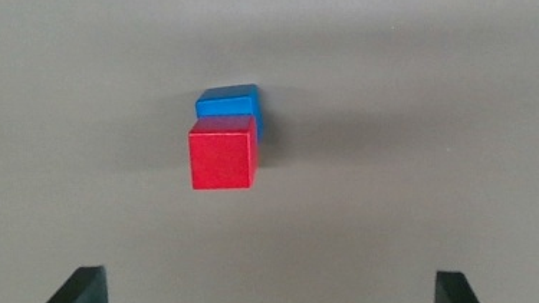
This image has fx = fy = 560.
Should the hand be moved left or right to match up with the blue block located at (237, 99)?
Left.

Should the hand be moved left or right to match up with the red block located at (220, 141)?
Left.

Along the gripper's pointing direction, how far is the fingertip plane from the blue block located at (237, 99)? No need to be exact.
0.33 m.

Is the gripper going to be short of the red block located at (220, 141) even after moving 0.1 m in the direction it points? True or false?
True.

